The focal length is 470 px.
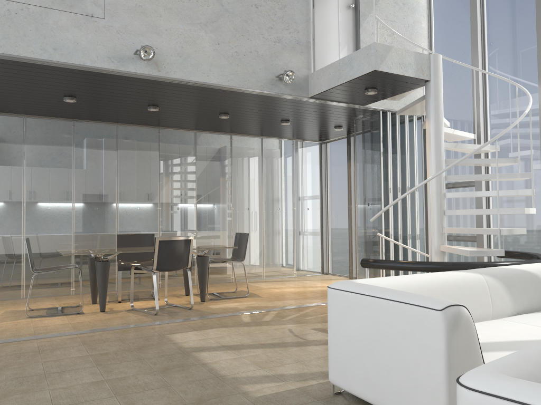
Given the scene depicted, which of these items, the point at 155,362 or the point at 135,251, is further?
the point at 135,251

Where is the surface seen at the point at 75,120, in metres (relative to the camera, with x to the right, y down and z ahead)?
(-3.02, -1.27, 7.25)

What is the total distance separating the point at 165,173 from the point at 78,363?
461 centimetres

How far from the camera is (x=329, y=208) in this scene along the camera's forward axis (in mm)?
9480

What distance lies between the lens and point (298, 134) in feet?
28.5

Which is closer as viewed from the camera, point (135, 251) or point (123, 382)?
point (123, 382)

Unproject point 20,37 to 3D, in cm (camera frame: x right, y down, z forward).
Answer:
(-239, -158, 447)

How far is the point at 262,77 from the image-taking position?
5757 mm

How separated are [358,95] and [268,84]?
3.91ft

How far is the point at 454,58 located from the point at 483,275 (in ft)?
14.6

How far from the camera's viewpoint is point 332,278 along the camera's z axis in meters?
8.87

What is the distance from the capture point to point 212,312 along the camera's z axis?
5.62 m

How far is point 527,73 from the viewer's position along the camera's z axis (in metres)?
5.88

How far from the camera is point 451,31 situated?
22.6 ft

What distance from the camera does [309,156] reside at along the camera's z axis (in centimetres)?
939

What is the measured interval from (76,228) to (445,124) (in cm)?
557

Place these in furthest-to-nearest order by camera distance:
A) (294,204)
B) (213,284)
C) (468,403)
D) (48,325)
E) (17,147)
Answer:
1. (294,204)
2. (213,284)
3. (17,147)
4. (48,325)
5. (468,403)

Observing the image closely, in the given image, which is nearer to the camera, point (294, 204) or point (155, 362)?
point (155, 362)

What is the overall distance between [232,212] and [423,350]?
6416 mm

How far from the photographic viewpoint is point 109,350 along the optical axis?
4.03 meters

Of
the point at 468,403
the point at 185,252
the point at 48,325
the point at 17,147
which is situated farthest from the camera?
the point at 17,147

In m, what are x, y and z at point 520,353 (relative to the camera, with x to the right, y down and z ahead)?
(0.72, 0.43, 1.34)

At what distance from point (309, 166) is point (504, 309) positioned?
245 inches
